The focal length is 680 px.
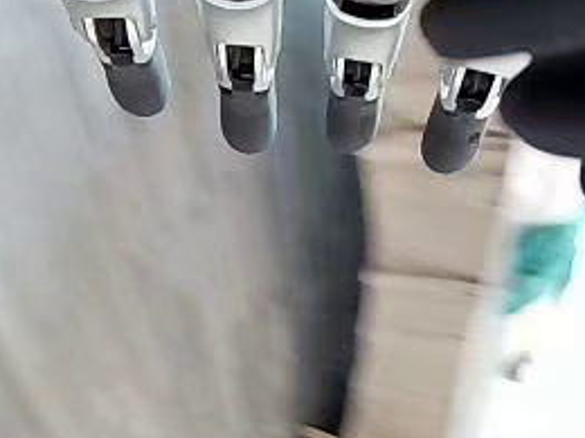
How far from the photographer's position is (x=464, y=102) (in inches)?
6.85

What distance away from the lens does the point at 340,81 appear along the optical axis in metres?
0.18

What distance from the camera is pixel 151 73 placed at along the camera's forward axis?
0.17 m

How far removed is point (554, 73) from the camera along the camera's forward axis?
7.3 cm

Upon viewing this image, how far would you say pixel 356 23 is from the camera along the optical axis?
0.15 metres

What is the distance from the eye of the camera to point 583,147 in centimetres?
7.5

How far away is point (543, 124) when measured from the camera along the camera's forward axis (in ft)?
0.26
